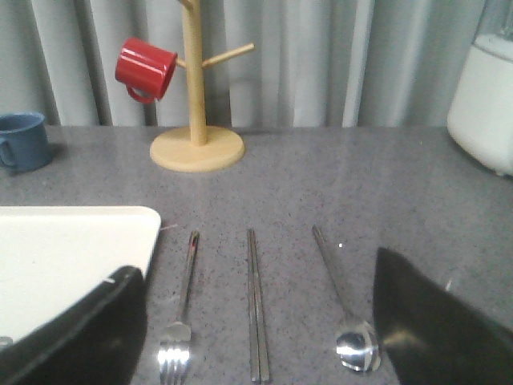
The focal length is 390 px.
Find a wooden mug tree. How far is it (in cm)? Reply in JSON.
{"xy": [198, 147], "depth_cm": 61.3}
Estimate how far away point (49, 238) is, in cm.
44.0
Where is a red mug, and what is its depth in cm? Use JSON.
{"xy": [145, 67], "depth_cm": 54.0}
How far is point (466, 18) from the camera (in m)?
0.64
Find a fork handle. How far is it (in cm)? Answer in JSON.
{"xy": [195, 236], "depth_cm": 44.8}
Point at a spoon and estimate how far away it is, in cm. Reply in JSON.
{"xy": [358, 350], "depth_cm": 32.9}
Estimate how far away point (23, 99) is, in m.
0.72
